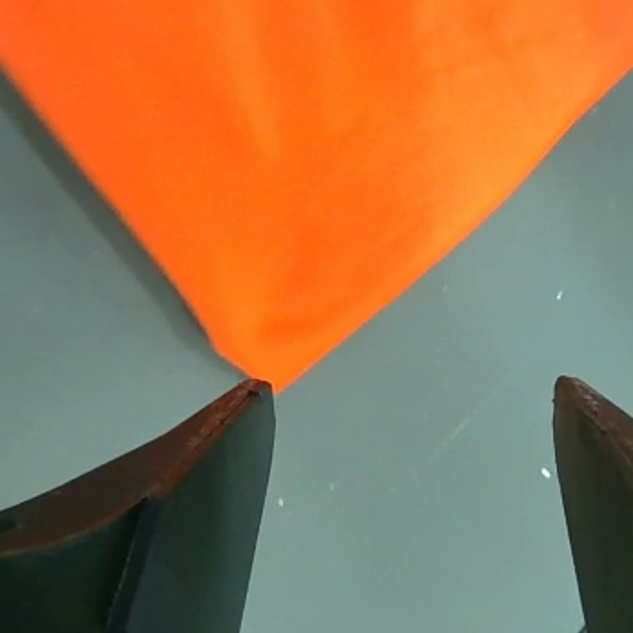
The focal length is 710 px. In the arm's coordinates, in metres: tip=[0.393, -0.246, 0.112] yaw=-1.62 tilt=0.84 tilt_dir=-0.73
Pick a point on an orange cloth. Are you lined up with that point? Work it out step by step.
Orange cloth: pixel (307, 69)
Spot straight below the gripper: (255, 312)
Gap right in the image ≈ 0.017 m
Gap up in the image ≈ 0.071 m
Image right, in the arm's axes = (cos(yaw), sin(yaw)) = (cos(-1.62), sin(-1.62)) = (-0.049, -0.999)
Image up, in the arm's axes = (-sin(yaw), cos(yaw)) = (0.999, -0.049)
Move = gap right × image right + gap up × image up = 0.017 × (-0.049, -0.999) + 0.071 × (0.999, -0.049) = (0.070, -0.020) m
New position = tip + move = (0.393, -0.246) + (0.070, -0.020) = (0.463, -0.266) m
Length of the move = √(0.070² + (-0.020)²) = 0.073 m
Lined up (within 0.02 m)? 0.073 ≥ 0.02, so no
